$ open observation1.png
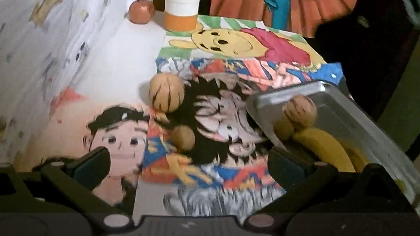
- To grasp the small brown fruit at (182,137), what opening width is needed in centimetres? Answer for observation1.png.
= 2.8
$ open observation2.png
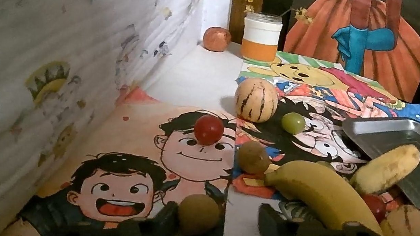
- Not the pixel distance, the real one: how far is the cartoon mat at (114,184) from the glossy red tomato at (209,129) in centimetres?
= 10.1
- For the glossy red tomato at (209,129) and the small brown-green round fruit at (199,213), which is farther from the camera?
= glossy red tomato
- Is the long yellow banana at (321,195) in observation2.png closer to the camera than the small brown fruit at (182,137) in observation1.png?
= yes
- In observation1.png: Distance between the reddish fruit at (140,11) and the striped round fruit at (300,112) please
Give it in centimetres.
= 43.6
